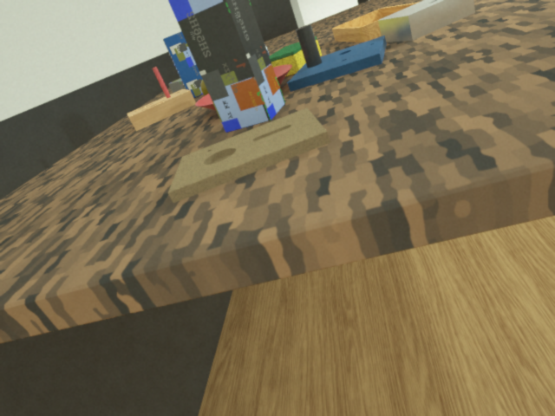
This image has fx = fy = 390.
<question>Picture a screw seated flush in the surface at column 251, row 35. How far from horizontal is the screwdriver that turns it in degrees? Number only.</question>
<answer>0</answer>
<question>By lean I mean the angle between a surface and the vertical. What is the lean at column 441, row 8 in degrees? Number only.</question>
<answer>0</answer>
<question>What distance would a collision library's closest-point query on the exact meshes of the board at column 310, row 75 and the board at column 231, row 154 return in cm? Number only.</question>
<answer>14.3</answer>
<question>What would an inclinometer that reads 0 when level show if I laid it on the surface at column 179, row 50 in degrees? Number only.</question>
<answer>90</answer>
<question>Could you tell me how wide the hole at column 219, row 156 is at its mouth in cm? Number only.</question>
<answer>3.1</answer>
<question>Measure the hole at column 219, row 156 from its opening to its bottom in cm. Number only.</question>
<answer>0.7</answer>
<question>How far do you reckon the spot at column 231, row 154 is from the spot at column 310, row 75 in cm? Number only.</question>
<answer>21.0</answer>
